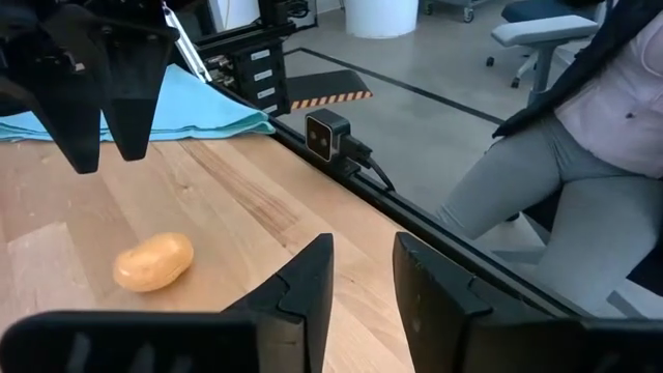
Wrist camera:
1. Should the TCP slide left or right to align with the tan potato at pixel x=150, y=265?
Left.
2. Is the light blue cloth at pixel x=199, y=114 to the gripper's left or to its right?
Left.
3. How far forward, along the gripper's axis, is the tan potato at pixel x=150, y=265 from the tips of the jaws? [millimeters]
Approximately 114 mm.
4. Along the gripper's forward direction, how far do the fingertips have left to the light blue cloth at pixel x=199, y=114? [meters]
Approximately 0.381 m.
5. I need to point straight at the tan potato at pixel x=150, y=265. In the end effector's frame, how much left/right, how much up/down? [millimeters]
Left: 146 mm; down: 80 mm.
